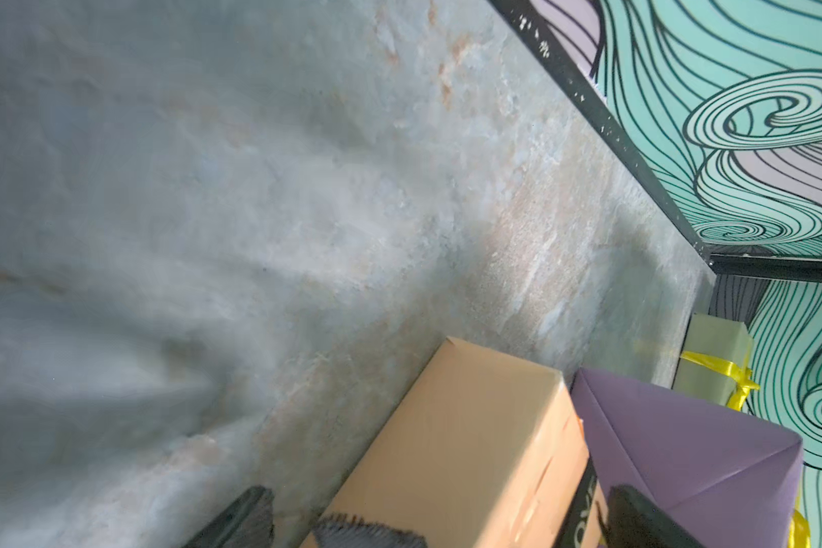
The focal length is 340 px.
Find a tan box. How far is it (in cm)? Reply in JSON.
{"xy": [467, 472], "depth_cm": 11.1}
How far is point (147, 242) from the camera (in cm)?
8.8
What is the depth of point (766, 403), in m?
0.621
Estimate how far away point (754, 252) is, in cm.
60.3
